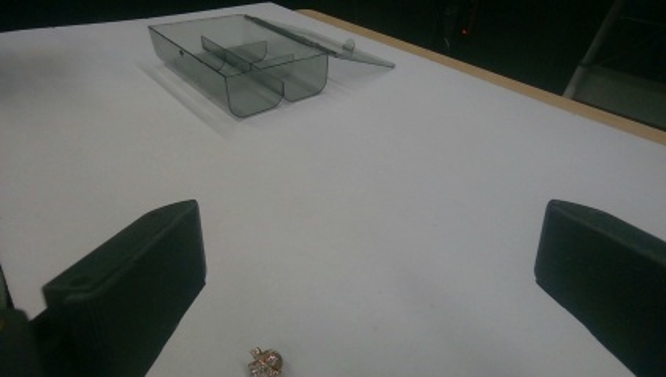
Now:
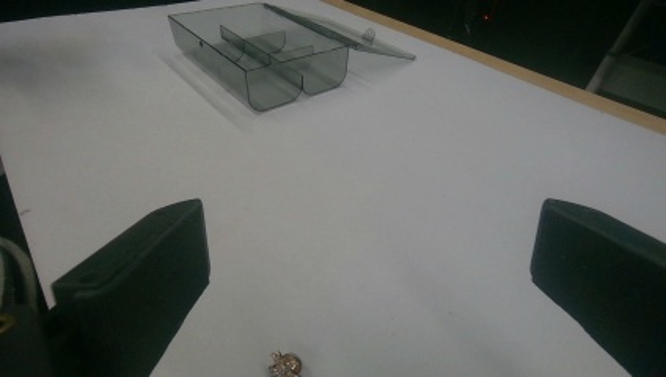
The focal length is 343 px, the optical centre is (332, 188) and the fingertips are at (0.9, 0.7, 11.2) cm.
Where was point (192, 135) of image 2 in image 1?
[173, 142]
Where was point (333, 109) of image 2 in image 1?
[315, 114]
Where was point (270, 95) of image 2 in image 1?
[252, 101]
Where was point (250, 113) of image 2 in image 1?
[231, 120]
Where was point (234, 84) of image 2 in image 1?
[215, 92]
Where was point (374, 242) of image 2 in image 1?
[359, 243]
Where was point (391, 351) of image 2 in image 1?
[377, 348]
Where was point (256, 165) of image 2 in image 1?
[238, 170]
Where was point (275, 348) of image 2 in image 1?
[254, 345]
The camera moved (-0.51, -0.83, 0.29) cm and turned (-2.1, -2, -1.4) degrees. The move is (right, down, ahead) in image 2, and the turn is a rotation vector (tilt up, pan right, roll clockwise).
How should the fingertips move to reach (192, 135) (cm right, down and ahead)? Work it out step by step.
In image 1: (173, 142)
Lens distortion: small
Corrected for the turn = (173, 142) rotated by (2.1, 2, 1.4) degrees = (188, 126)
Shift in y = 126 - 135 = -9 px, too small to triangulate
Depth by eye ≈ 29.8 cm
Right of the camera = (x - centre x) * depth / focal length = (192 - 332) * 29.8 / 343 = -12.2 cm
Down from the camera = (y - centre y) * depth / focal length = (135 - 188) * 29.8 / 343 = -4.6 cm
From the fingertips = (right, down, depth) - fingertips = (-12.2, -4.6, 29.8) - (0.9, 0.7, 11.2) = (-13.1, -5.3, 18.6) cm
Between the fingers? no
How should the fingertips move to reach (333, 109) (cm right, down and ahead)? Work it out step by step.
In image 1: (315, 114)
Lens distortion: small
Corrected for the turn = (315, 114) rotated by (2.1, 2, 1.4) degrees = (329, 101)
Shift in y = 101 - 109 = -8 px, too small to triangulate
Depth by eye ≈ 35.0 cm
Right of the camera = (x - centre x) * depth / focal length = (333 - 332) * 35.0 / 343 = 0.1 cm
Down from the camera = (y - centre y) * depth / focal length = (109 - 188) * 35.0 / 343 = -8.1 cm
From the fingertips = (right, down, depth) - fingertips = (0.1, -8.1, 35.0) - (0.9, 0.7, 11.2) = (-0.8, -8.8, 23.8) cm
Between the fingers? no
